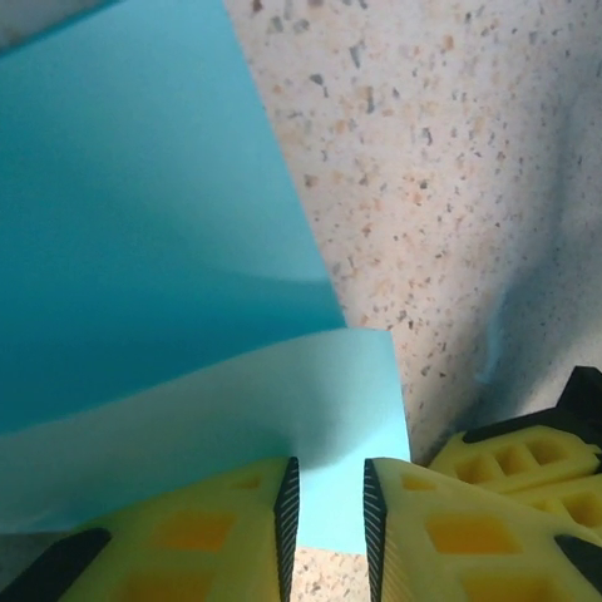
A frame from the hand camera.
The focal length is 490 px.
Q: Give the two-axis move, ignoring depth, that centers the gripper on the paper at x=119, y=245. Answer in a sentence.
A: It needs 1.1 in left and 2.0 in up.
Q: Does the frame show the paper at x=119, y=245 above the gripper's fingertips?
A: Yes.
